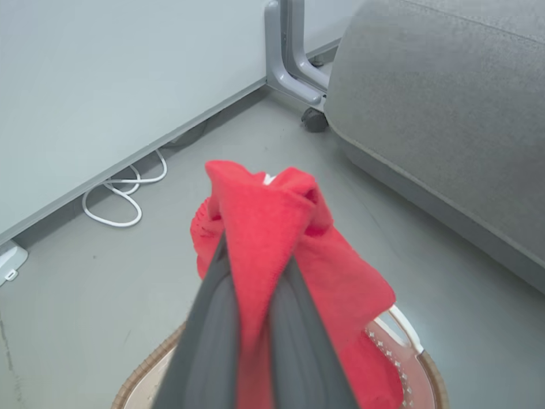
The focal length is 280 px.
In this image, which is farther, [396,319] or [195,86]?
[195,86]

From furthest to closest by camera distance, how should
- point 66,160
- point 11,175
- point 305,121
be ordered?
point 305,121 > point 66,160 > point 11,175

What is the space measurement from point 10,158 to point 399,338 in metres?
0.58

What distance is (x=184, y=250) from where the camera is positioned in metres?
0.52

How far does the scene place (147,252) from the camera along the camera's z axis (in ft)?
1.72

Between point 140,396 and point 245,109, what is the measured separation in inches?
25.63

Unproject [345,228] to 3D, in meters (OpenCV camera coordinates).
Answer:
(0.139, 0.045, 0.542)

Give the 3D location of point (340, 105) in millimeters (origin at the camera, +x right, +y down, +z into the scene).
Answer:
(117, -171, 482)

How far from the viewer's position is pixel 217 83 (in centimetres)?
59.9

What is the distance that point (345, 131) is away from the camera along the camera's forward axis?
502 mm

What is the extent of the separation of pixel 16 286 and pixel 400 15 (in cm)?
76.0

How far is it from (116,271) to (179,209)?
164 millimetres

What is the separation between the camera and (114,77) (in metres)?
0.44

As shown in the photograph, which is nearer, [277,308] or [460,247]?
[277,308]

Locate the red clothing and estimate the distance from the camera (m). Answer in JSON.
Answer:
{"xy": [265, 216], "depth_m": 0.075}

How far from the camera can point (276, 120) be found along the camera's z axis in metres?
0.72

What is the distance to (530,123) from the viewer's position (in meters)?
0.29

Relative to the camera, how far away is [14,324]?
449 mm
